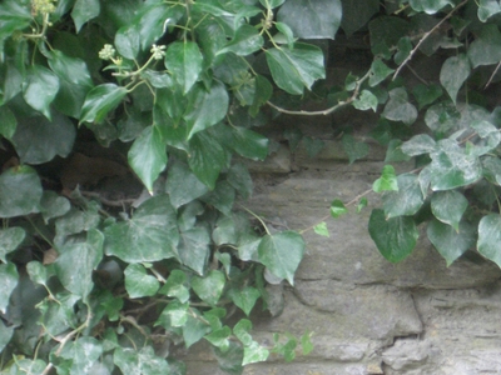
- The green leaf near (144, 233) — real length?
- Approximately 7.8 cm.
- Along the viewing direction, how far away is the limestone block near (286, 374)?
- I'd estimate 115.8 cm.
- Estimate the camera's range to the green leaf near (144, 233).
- I'd estimate 103.4 cm.
